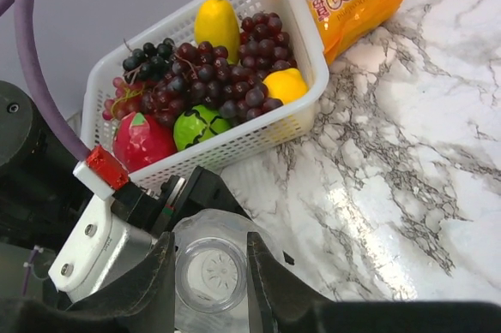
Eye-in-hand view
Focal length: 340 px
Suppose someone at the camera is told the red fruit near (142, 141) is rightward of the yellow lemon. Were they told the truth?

no

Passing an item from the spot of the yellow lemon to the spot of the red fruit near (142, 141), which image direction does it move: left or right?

left

